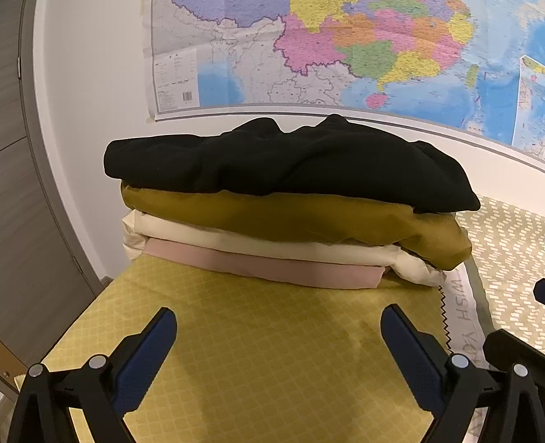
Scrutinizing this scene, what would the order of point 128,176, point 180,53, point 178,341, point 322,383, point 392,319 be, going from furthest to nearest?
point 180,53
point 128,176
point 178,341
point 322,383
point 392,319

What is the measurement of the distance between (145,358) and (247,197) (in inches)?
7.49

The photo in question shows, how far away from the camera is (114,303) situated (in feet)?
0.813

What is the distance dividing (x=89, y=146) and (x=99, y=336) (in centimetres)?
85.4

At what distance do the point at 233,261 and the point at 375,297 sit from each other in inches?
6.77

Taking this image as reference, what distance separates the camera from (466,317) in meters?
0.224

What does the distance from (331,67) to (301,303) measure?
0.415m

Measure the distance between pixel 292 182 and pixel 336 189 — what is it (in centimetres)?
4.1

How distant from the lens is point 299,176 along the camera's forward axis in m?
0.225

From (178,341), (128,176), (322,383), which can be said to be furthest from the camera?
(128,176)

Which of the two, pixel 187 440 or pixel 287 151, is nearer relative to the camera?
pixel 187 440

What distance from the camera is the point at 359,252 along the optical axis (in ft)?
0.817

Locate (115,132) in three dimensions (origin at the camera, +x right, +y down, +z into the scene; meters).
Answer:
(-0.506, -0.293, 0.671)

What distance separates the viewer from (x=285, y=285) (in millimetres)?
287

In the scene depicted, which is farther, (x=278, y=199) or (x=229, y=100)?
(x=229, y=100)

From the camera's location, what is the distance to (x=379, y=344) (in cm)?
21.3

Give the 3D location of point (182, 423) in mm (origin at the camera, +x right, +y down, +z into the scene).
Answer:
(-74, 163, 148)

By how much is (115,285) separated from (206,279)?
124mm

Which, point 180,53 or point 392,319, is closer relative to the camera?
point 392,319

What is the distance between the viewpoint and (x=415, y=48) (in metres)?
0.325

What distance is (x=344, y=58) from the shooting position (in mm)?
389

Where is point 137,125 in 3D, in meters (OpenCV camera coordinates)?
(-0.393, -0.285, 0.628)

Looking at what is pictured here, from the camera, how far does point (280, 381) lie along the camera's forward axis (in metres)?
0.188
